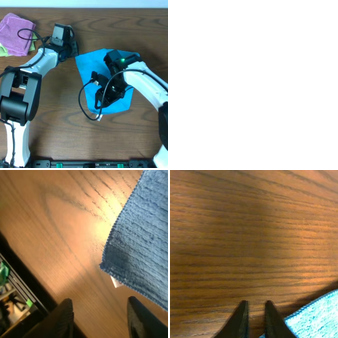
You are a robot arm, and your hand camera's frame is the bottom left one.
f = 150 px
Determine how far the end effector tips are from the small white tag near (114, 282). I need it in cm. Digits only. 8.4
